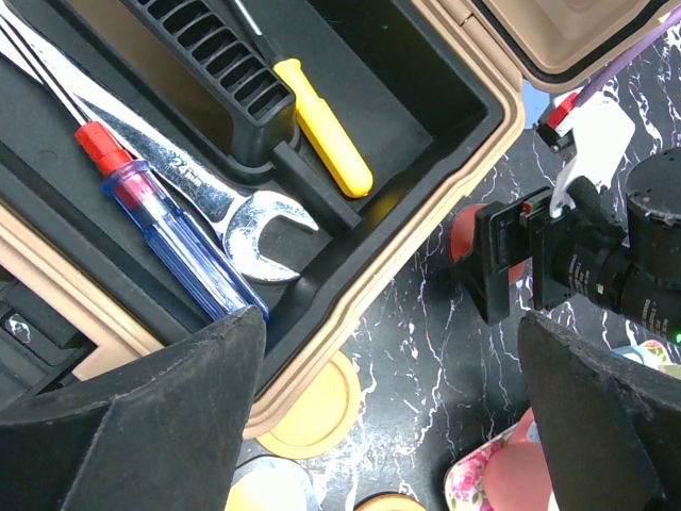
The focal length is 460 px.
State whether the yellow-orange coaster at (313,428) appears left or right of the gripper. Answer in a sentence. The yellow-orange coaster at (313,428) lies to the gripper's left.
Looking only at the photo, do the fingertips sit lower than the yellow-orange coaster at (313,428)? No.
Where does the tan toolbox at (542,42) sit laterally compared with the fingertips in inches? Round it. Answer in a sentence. The sideways correction needed to align the end effector with the tan toolbox is 3 inches right.
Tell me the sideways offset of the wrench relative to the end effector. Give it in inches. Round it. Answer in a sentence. I need to move sideways to line up with the wrench, and the move is 3 inches left.
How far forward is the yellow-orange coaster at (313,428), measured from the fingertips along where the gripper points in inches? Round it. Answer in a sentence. The remaining forward travel before the fingers are even with the yellow-orange coaster at (313,428) is 2 inches.
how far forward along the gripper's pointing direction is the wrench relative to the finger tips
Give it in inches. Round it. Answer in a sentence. Looking down the gripper's axis, the fingertips are behind the wrench by 3 inches.
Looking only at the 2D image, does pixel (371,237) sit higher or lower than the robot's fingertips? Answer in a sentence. In the 2D image, pixel (371,237) appears higher than the robot's fingertips.
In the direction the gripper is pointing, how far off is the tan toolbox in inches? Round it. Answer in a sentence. Along where the gripper points, the separation between its tips and the tan toolbox is 7 inches.
